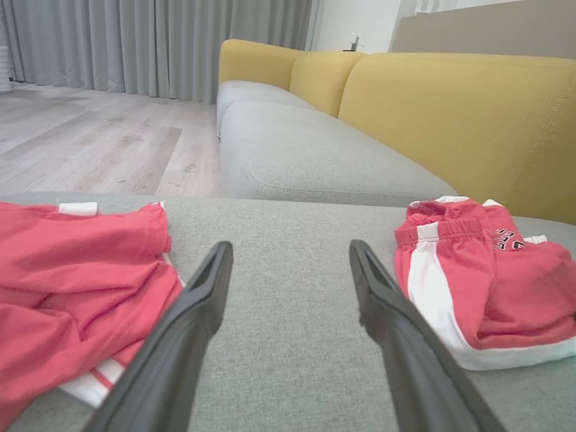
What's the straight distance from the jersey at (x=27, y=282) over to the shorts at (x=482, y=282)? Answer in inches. Best guess: 12.1 inches.
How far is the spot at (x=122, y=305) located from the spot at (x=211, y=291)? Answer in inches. Close to 5.3 inches.
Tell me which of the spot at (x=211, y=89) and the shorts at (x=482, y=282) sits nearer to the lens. Should be the shorts at (x=482, y=282).
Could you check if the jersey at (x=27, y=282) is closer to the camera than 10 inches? yes
